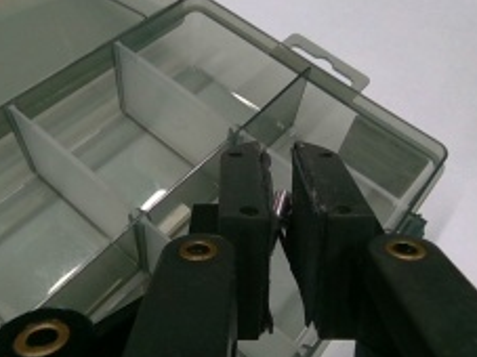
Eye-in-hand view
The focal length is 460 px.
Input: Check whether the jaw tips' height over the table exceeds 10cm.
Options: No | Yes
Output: No
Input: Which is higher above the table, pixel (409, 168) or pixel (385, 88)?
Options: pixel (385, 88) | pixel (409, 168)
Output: pixel (409, 168)
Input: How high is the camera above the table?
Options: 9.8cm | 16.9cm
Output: 16.9cm
